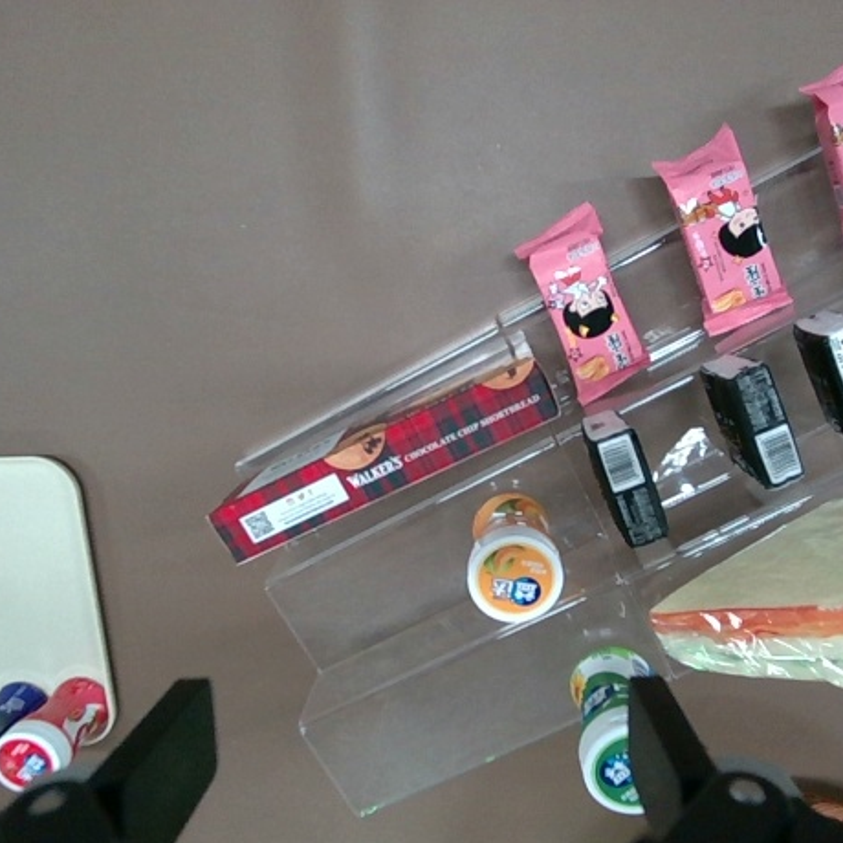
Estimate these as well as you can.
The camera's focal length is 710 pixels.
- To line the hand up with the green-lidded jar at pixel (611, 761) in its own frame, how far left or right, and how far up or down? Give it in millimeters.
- right 80 mm, down 137 mm
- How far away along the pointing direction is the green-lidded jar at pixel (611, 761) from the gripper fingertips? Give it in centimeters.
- 19.0 cm
